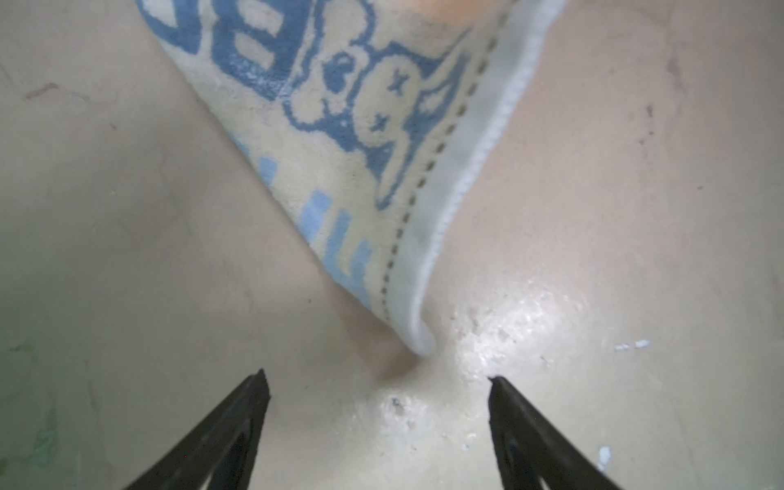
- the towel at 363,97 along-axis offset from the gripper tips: 3 inches
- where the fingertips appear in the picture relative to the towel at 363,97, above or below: below
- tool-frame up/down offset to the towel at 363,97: up by 3 inches
